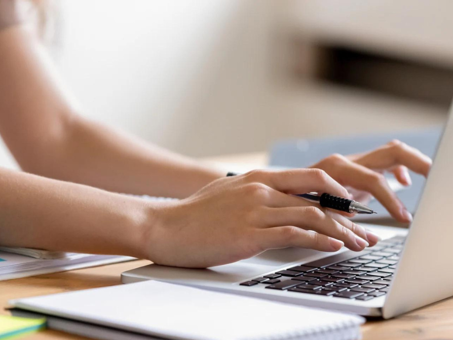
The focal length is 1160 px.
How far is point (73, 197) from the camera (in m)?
0.862
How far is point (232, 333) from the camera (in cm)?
67.1
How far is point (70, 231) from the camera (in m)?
0.858
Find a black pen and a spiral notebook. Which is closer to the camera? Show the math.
Black pen: at (331, 201), depth ≈ 84.4 cm
Spiral notebook: at (190, 322), depth ≈ 69.3 cm
Depths: 69.3 < 84.4
Answer: spiral notebook
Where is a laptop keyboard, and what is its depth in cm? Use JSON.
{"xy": [341, 273], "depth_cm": 82.1}
